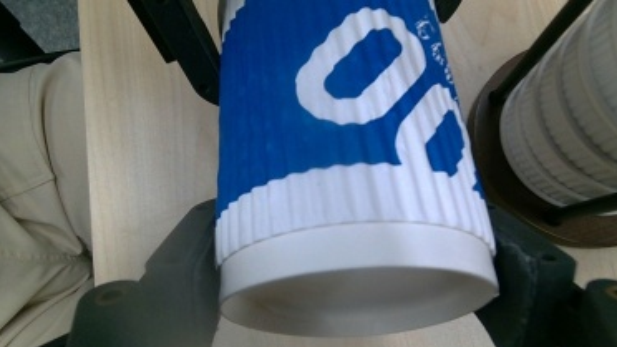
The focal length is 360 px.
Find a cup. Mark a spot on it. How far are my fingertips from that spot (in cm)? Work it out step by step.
Where the fingertips would meet: pixel (336, 226), depth: about 11.2 cm
Cup: pixel (355, 239), depth: about 5.7 cm
Ahead = object depth - fingertip depth = 5.7 - 11.2 = -5.5 cm
Right of the fingertips: about -0.1 cm
Down from the fingertips: about -0.2 cm
Distance = sqrt(ahead^2 + right^2 + down^2) = sqrt((-5.5)^2 + (-0.1)^2 + (-0.2)^2) = 5.5 cm
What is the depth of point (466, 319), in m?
0.174
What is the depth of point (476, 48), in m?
0.201
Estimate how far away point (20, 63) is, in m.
0.397
